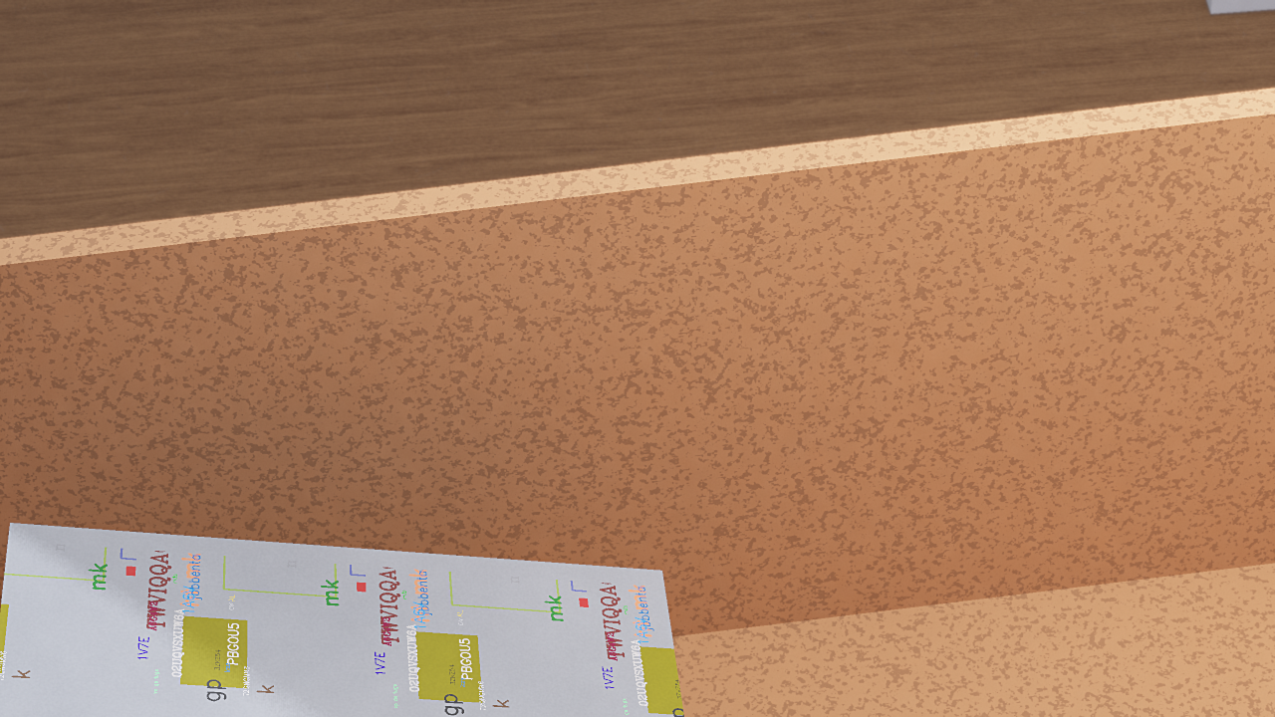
Q: Tell me if the surface at <437, 683> is farther away than the surface at <751, 667>.
A: No.
Q: How far away does the surface at <242, 714> sit from the point where this was shot in inches?
A: Around 24.3 in.
Q: How far does the surface at <207, 531> lie from the point of view of this shot in inches?
A: Around 29.4 in.
Q: Depth estimate for the surface at <330, 294>, please. In inches, please.
A: Around 27.5 in.
Q: If I'm looking through this camera, how far away is the surface at <1025, 582> in inches?
A: Around 31.1 in.
Q: Can you tell how far the surface at <358, 521> is from the camera in inches?
A: Around 29.5 in.
